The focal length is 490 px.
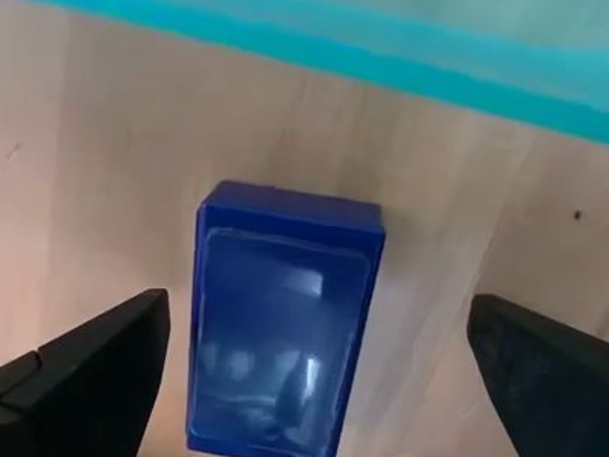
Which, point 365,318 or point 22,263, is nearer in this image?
point 365,318

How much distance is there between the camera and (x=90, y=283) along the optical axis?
12.1 cm

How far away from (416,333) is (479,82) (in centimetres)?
5.7

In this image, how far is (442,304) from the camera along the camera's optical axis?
11.4 centimetres

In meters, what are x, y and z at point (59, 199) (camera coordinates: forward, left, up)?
(0.114, 0.058, 0.007)

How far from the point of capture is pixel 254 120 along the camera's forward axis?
0.103 meters

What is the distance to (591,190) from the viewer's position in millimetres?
102

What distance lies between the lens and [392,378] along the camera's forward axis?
4.81 inches

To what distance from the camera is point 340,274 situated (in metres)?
0.097

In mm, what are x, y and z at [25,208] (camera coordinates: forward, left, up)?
(116, 68, 5)

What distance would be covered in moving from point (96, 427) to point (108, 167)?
0.198 ft

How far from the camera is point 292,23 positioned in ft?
0.312

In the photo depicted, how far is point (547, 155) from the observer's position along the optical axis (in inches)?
3.94

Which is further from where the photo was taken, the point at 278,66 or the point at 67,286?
the point at 67,286

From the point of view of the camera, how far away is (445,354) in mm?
118

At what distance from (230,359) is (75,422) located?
4.4 cm

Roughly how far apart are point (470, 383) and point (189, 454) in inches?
3.17

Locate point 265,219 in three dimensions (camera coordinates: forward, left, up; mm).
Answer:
(95, 8, 2)

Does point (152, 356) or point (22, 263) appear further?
point (22, 263)

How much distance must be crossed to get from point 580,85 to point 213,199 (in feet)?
0.240
